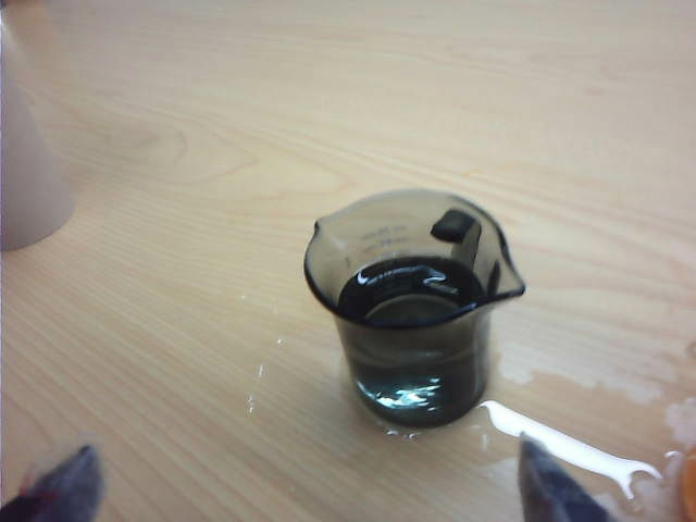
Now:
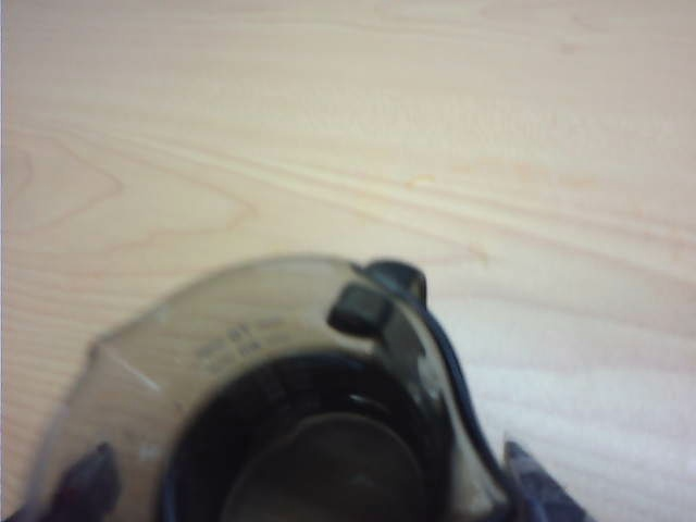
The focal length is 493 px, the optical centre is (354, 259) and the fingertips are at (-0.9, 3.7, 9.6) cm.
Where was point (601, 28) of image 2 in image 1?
[622, 79]
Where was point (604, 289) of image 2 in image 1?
[589, 246]
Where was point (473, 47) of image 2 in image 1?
[521, 84]
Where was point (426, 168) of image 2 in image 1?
[478, 164]
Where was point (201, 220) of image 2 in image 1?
[316, 186]
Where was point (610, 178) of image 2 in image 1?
[606, 182]
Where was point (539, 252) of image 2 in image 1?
[550, 223]
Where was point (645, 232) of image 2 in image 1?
[624, 216]
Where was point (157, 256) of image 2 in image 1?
[287, 206]
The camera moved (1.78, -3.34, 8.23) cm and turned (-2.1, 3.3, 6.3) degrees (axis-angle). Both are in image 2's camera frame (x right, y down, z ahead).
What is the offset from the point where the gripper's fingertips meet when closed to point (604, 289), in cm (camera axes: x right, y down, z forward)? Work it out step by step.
Same point in image 1: (589, 246)
Lens distortion: small
With the camera's turn undone = (589, 246) rotated by (2.1, -3.3, -6.3) degrees = (552, 205)
Shift in y = 205 - 289 = -84 px
Pixels from centre = 205 - 259 = -54 px
Depth = (focal length * move down - pixels from centre * move ahead) / shift = (493 * (-3.34) - (-54) * 8.23) / (-84) = (-1646.62 - (-444.42)) / (-84) = -1202.2 / (-84) = 14.3 cm
Right of the camera = (x - centre x) * depth / focal length = (604 - 354) * 14.3 / 493 = 7.3 cm
Down from the camera = (y - centre y) * depth / focal length = (289 - 259) * 14.3 / 493 = 0.9 cm
From the fingertips = (right, down, depth) - fingertips = (7.3, 0.9, 14.3) - (-0.9, 3.7, 9.6) = (8.2, -2.8, 4.7) cm
Between the fingers? no
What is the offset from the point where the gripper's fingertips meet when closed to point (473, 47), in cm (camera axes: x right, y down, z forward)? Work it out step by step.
Same point in image 1: (521, 84)
Lens distortion: small
With the camera's turn undone = (521, 84) rotated by (2.1, -3.3, -6.3) degrees = (471, 51)
Shift in y = 51 - 47 = 4 px, too small to triangulate
Depth by eye: about 25.5 cm
Right of the camera = (x - centre x) * depth / focal length = (473 - 354) * 25.5 / 493 = 6.2 cm
Down from the camera = (y - centre y) * depth / focal length = (47 - 259) * 25.5 / 493 = -11.0 cm
From the fingertips = (right, down, depth) - fingertips = (6.2, -11.0, 25.5) - (-0.9, 3.7, 9.6) = (7.1, -14.7, 15.9) cm
Between the fingers? no
